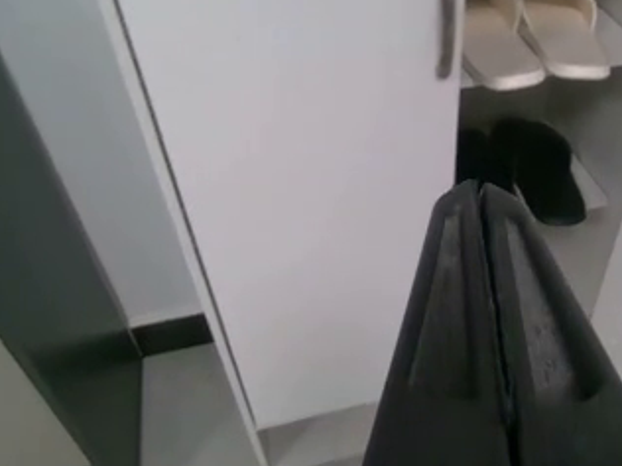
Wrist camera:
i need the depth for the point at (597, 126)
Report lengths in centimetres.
69.3 centimetres
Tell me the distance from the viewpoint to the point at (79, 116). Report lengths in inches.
30.4 inches
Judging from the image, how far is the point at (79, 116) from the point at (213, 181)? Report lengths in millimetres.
313 millimetres
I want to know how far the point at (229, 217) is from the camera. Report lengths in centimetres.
55.5 centimetres
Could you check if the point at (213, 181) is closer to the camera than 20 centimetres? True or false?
false
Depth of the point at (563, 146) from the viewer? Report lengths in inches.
29.2 inches
